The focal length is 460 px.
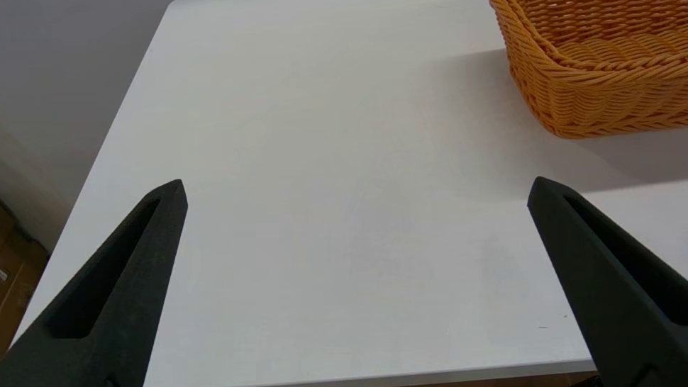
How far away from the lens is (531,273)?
1.005ft

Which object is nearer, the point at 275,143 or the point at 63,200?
the point at 275,143

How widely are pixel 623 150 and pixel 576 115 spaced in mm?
51

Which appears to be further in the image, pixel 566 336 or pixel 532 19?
pixel 532 19

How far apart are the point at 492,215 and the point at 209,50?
0.40m

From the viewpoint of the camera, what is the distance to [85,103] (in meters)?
0.79

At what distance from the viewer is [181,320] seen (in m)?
0.31

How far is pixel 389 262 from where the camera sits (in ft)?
1.06

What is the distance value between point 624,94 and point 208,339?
34.8cm

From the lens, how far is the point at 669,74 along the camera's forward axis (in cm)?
32.3

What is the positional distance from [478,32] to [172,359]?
447mm

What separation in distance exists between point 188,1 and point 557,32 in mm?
490

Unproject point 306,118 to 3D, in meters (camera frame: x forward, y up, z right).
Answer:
(0.445, 0.072, -0.037)

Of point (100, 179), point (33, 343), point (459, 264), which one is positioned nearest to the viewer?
point (33, 343)

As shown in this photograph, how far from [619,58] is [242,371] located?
44.2 cm

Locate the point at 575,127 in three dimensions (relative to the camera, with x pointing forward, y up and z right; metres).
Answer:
(0.377, 0.053, 0.187)

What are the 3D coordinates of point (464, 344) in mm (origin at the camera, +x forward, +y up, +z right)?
(278, -93, 74)

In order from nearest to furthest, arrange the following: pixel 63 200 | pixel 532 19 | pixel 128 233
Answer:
pixel 128 233 → pixel 532 19 → pixel 63 200

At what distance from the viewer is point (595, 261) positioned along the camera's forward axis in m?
0.09

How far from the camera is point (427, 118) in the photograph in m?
0.43

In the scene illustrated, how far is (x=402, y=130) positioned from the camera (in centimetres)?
41.9

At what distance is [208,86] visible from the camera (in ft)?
1.65
